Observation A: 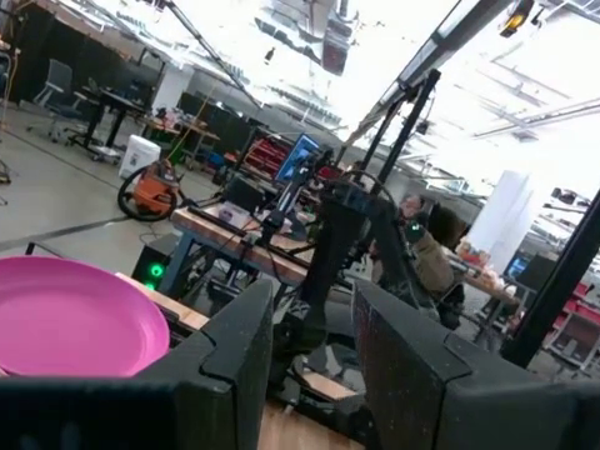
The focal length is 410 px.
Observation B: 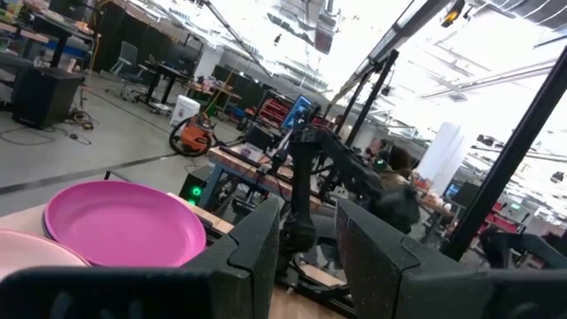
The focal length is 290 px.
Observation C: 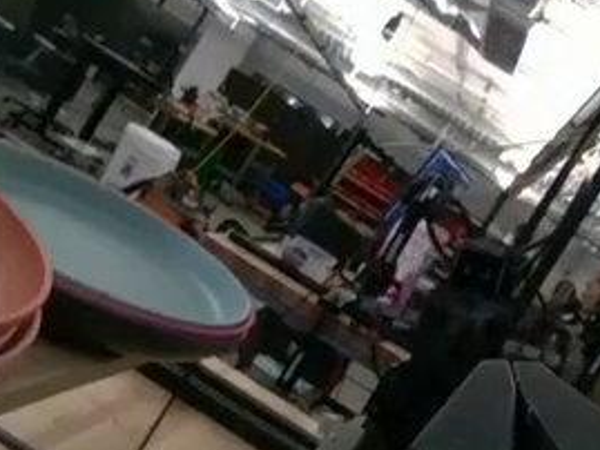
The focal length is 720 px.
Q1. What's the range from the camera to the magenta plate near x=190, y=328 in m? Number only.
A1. 0.37

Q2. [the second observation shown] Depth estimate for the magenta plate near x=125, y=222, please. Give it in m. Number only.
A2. 0.40

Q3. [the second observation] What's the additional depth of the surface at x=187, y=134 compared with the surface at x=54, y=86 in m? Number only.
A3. 1.48

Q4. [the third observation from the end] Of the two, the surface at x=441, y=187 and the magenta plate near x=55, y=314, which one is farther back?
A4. surface at x=441, y=187

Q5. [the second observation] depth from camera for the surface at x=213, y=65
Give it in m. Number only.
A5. 5.37

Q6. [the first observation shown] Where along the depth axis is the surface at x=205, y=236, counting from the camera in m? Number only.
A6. 1.76

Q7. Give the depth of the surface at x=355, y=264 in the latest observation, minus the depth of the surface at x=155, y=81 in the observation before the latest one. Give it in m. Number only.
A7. -3.12

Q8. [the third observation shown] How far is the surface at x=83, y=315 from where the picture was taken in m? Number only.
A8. 0.34

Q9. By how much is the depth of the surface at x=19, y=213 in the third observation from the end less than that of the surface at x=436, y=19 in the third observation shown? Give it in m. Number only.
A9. 2.53

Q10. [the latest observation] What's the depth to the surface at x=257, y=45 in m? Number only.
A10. 5.81

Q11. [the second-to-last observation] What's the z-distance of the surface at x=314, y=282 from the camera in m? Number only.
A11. 0.78

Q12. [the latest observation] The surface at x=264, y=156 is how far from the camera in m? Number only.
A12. 5.66

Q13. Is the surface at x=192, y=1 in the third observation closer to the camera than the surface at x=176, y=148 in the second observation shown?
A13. no

